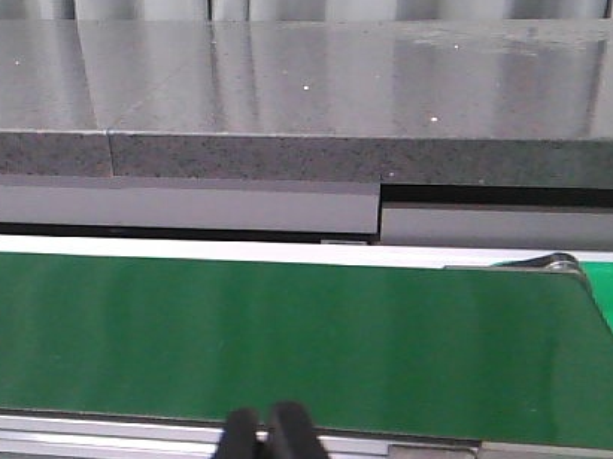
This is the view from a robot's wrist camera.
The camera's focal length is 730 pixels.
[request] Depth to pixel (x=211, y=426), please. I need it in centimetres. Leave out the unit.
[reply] 30.0
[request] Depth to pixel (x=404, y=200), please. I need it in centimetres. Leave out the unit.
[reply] 62.0
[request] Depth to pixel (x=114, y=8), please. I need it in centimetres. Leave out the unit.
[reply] 112.6
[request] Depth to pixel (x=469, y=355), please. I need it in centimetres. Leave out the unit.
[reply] 34.7
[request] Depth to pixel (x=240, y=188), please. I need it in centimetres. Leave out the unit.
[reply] 61.4
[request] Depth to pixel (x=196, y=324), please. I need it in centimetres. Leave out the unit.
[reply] 37.0
